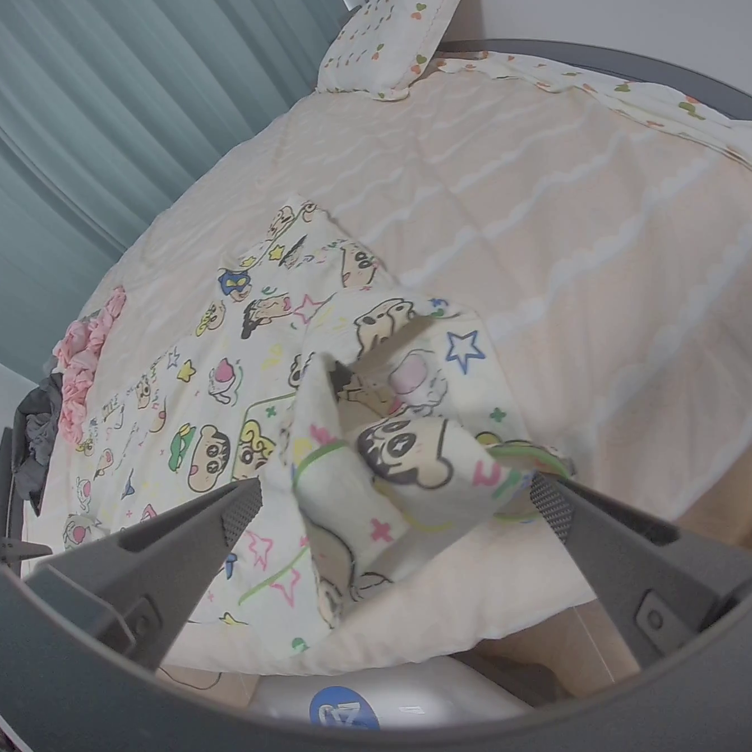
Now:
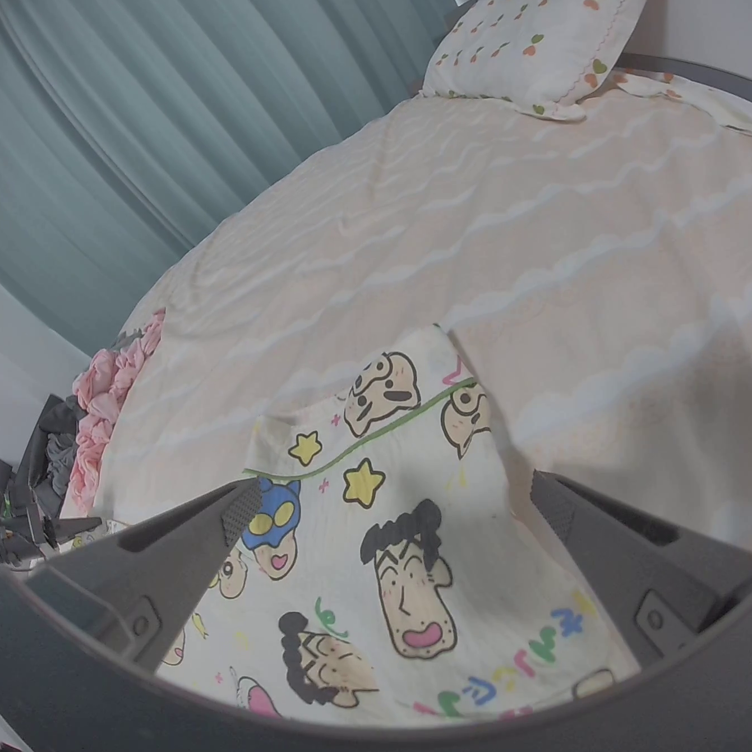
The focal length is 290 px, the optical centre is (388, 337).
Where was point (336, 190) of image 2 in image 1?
[252, 169]
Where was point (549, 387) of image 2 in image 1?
[341, 203]
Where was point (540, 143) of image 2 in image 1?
[373, 117]
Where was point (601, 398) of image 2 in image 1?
[359, 199]
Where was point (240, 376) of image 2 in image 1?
[204, 267]
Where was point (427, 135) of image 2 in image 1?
[312, 123]
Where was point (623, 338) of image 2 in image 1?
[372, 181]
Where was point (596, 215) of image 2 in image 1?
[381, 145]
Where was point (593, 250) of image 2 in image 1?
[372, 158]
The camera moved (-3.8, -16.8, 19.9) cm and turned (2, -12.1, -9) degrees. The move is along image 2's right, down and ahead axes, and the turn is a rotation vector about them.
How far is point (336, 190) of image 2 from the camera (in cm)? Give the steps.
In image 1: (252, 169)
Lens distortion: too large to triangulate
Depth by eye ≈ 48.1 cm
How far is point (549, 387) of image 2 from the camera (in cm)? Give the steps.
In image 1: (341, 203)
Lens distortion: too large to triangulate
Depth by eye ≈ 12.4 cm
